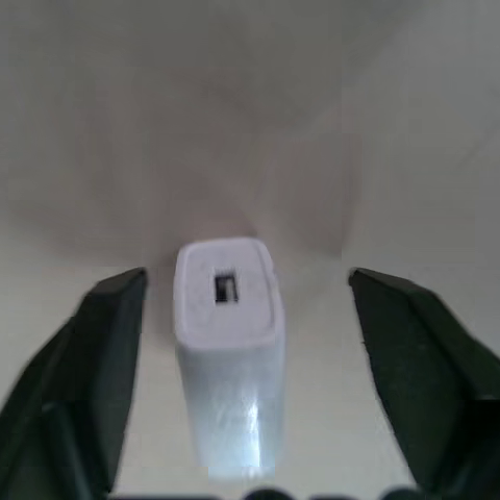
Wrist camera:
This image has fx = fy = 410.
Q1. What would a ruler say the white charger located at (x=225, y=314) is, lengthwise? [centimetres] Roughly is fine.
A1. 6 cm

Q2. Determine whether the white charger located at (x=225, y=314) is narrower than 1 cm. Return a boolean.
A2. false

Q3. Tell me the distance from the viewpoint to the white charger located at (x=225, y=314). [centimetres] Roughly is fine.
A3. 9 cm

